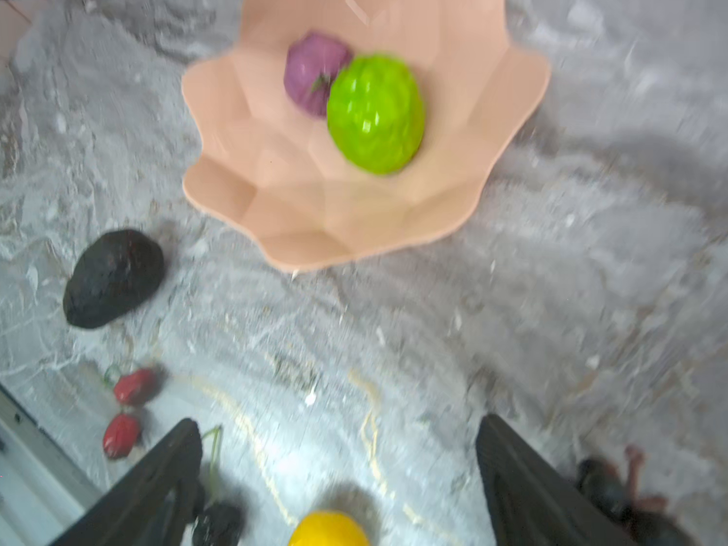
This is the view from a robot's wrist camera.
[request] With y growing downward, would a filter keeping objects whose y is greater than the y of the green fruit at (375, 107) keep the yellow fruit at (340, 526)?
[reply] Yes.
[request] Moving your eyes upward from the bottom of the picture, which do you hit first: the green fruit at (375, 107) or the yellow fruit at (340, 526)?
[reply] The yellow fruit.
